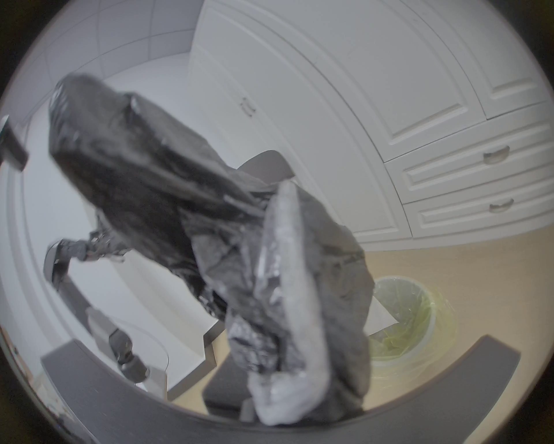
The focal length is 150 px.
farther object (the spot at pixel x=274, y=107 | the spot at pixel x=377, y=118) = The spot at pixel x=274, y=107
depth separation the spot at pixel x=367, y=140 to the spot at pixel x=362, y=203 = 174mm
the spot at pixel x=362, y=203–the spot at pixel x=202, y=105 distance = 1352mm
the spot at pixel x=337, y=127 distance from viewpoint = 495mm
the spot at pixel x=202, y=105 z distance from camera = 945mm
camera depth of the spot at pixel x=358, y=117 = 418mm
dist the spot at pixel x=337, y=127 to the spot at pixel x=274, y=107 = 326mm
